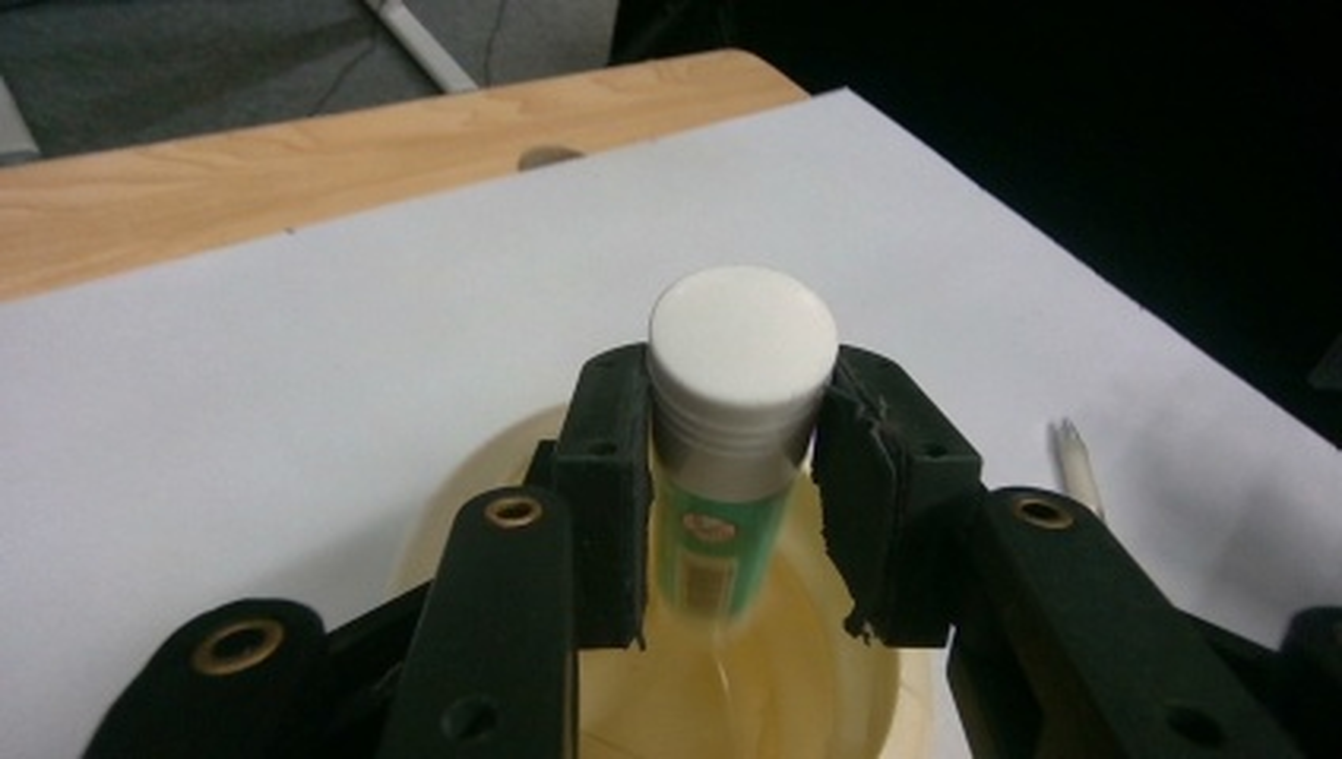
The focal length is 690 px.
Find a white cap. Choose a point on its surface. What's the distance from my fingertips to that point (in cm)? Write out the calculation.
Where the fingertips would meet: pixel (729, 426), depth ≈ 11.4 cm
White cap: pixel (742, 336), depth ≈ 9.4 cm
Ahead = object depth − fingertip depth = 9.4 − 11.4 = -2.0 cm
Right of the fingertips ≈ 0.0 cm
Down from the fingertips ≈ -1.3 cm
Straight-line distance = √(ahead² + right² + down²) = √((-2.0)² + 0.0² + (-1.3)²) = 2.4 cm
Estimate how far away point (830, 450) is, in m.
0.095
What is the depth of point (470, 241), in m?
0.298
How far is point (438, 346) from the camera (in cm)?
25.9
